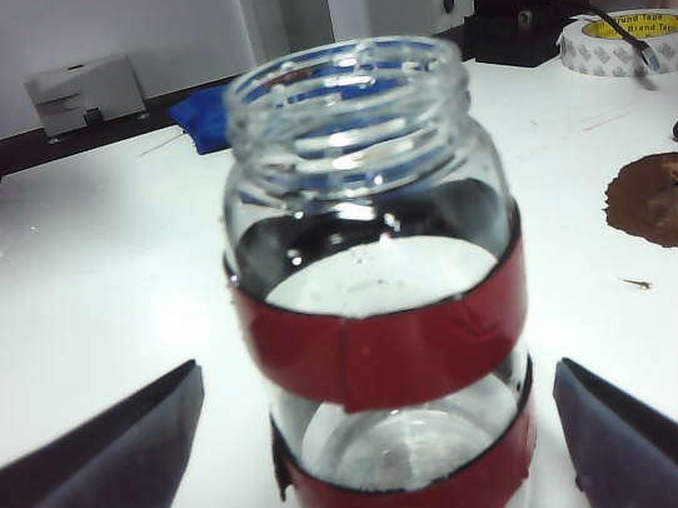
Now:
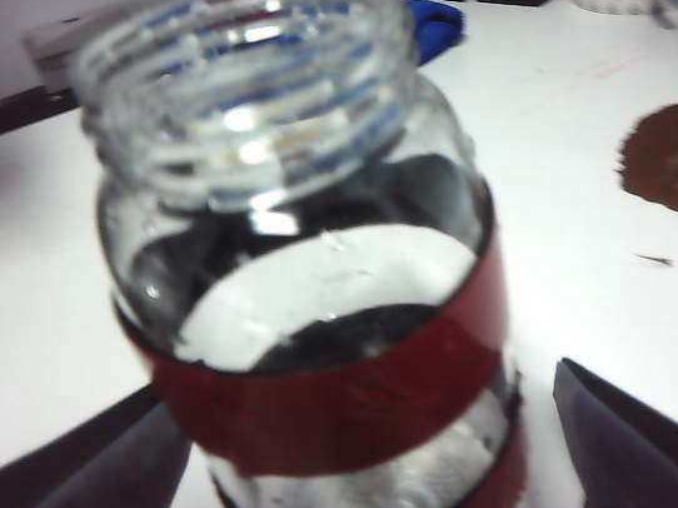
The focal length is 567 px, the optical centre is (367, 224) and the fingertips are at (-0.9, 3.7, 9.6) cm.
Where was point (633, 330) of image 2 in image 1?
[619, 341]
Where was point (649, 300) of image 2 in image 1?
[633, 317]
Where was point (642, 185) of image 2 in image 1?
[625, 222]
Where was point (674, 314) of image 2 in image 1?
[655, 328]
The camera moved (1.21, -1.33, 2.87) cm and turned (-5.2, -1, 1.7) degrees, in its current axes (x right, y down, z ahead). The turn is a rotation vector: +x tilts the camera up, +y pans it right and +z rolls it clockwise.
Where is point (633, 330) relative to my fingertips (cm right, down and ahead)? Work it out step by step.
Match in image 1: (619, 341)
Lens distortion: small
With the camera's turn undone = (619, 341) rotated by (5.2, 1, -1.7) degrees = (630, 281)
Shift in y = 281 - 330 = -49 px
Pixels from centre = 281 - 224 = 57 px
Depth = (focal length × move down - pixels from centre × move ahead) / shift = (567 × (-1.33) - 57 × 2.87) / (-49) = (-754.11 - 163.59) / (-49) = -917.7 / (-49) = 18.7 cm
Right of the camera = (x - centre x) × depth / focal length = (633 - 367) × 18.7 / 567 = 8.8 cm
Down from the camera = (y - centre y) × depth / focal length = (330 - 224) × 18.7 / 567 = 3.5 cm
Offset = (right, down, depth) - fingertips = (8.8, 3.5, 18.7) - (-0.9, 3.7, 9.6) = (9.7, -0.2, 9.1) cm
If I closed now, would that point be between the fingertips? no
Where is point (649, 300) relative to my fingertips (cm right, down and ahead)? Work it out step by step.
Match in image 1: (633, 317)
Lens distortion: small
With the camera's turn undone = (633, 317) rotated by (5.2, 1, -1.7) degrees = (644, 257)
Shift in y = 257 - 300 = -43 px
Pixels from centre = 257 - 224 = 33 px
Depth = (focal length × move down - pixels from centre × move ahead) / shift = (567 × (-1.33) - 33 × 2.87) / (-43) = (-754.11 - 94.71) / (-43) = -848.82 / (-43) = 19.7 cm
Right of the camera = (x - centre x) × depth / focal length = (649 - 367) × 19.7 / 567 = 9.8 cm
Down from the camera = (y - centre y) × depth / focal length = (300 - 224) × 19.7 / 567 = 2.6 cm
Offset = (right, down, depth) - fingertips = (9.8, 2.6, 19.7) - (-0.9, 3.7, 9.6) = (10.7, -1.1, 10.1) cm
If I closed now, would that point be between the fingertips? no
